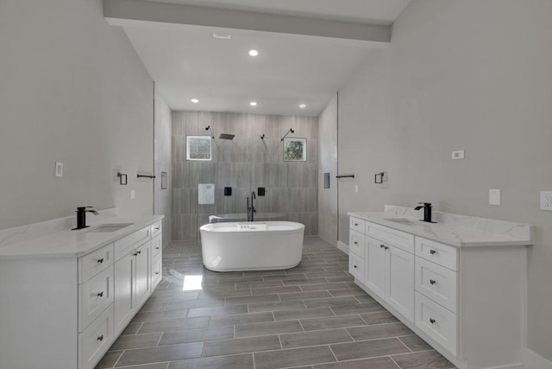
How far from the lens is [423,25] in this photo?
2.70 metres

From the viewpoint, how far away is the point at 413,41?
286cm

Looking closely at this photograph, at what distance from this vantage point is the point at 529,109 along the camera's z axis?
1702 mm

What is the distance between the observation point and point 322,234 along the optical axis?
5.93 meters

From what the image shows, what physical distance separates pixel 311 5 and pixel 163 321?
3.67 meters

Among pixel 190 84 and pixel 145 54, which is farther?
pixel 190 84

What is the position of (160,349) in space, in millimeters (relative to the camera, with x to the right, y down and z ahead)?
(-889, 1272, 1938)

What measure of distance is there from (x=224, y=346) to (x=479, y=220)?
228 centimetres

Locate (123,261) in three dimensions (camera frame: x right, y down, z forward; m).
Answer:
(-1.24, 0.63, 2.04)

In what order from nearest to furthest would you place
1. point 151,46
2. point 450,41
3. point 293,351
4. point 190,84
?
point 293,351 < point 450,41 < point 151,46 < point 190,84

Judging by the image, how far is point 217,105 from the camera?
5.63 meters

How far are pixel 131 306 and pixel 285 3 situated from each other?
3.46 meters

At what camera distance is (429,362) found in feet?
5.95

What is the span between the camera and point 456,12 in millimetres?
2291

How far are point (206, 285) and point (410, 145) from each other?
2.99 m

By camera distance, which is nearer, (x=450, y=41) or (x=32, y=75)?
(x=32, y=75)

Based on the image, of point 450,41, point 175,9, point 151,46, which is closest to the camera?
point 450,41

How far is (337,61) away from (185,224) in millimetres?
4628

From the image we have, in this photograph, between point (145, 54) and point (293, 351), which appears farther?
point (145, 54)

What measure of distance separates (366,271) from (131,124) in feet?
11.7

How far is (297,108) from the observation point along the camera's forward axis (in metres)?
5.79

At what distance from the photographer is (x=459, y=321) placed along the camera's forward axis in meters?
1.67

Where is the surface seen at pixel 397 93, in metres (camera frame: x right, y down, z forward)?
(1.53, -1.14, 3.16)
